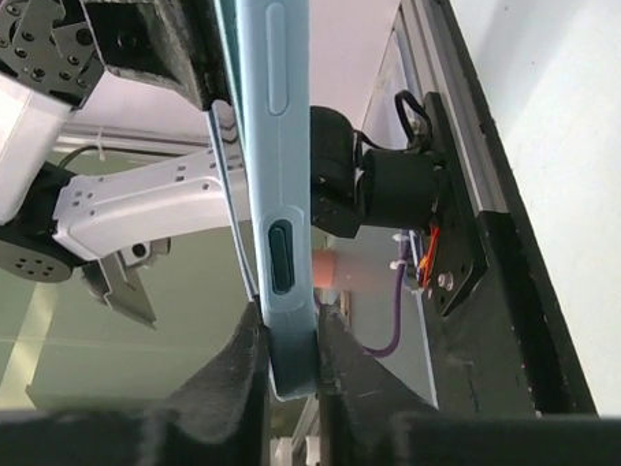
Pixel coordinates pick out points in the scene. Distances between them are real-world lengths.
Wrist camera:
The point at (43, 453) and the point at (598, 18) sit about 312 millimetres from each other.
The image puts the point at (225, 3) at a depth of 100 millimetres.
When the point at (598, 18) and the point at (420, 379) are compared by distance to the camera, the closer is the point at (598, 18).
